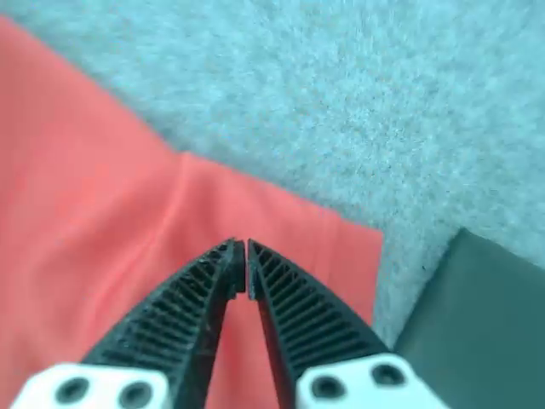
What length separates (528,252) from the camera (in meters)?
0.200

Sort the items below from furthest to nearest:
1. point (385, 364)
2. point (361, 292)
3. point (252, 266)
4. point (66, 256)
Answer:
point (361, 292) > point (66, 256) > point (252, 266) > point (385, 364)

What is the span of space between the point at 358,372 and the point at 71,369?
0.182 ft

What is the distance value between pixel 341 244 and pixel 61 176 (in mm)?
128

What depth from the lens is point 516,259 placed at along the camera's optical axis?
0.616ft

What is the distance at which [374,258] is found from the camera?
0.187m

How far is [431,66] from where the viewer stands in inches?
7.50

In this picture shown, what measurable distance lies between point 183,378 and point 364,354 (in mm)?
38

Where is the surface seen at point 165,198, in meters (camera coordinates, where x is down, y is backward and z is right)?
(-0.001, -0.168, -0.044)

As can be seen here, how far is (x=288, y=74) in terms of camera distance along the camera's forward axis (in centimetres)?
18.1

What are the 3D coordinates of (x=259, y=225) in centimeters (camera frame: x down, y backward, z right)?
(1.2, -17.4, -0.4)

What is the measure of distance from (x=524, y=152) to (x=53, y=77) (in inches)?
8.93

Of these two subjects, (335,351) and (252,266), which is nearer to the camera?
(335,351)

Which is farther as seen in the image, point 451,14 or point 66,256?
point 451,14

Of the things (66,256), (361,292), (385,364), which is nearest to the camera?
(385,364)

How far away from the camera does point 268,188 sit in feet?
0.588

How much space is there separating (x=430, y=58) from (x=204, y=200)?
129mm

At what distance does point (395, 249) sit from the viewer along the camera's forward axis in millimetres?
190

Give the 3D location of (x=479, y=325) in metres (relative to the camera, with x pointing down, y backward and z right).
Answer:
(0.059, -0.182, 0.099)

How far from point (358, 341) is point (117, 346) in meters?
0.053

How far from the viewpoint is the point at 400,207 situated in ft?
0.624

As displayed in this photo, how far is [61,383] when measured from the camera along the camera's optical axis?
7.2 centimetres

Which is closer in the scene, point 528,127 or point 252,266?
point 252,266
